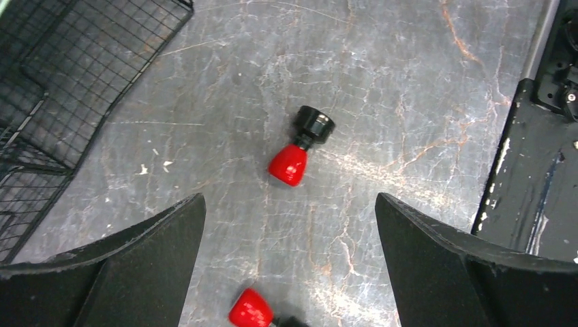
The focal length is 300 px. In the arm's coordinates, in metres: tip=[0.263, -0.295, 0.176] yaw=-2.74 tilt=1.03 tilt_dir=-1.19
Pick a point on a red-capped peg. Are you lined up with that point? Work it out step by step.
Red-capped peg: pixel (313, 124)
Where the gripper would land if lowered straight down: (286, 204)
Gap right in the picture ≈ 0.027 m
Gap up in the picture ≈ 0.079 m
Picture right, in the arm's axes = (cos(yaw), sin(yaw)) = (cos(-2.74), sin(-2.74)) = (-0.920, -0.391)
Picture up, in the arm's axes = (-sin(yaw), cos(yaw)) = (0.391, -0.920)
Move = gap right × picture right + gap up × picture up = 0.027 × (-0.920, -0.391) + 0.079 × (0.391, -0.920) = (0.006, -0.083) m
Goal = tip + move = (0.263, -0.295) + (0.006, -0.083) = (0.269, -0.378) m
Distance to move = √(0.006² + (-0.083)²) = 0.083 m
Lined up (within 0.02 m)? 0.083 ≥ 0.02, so no
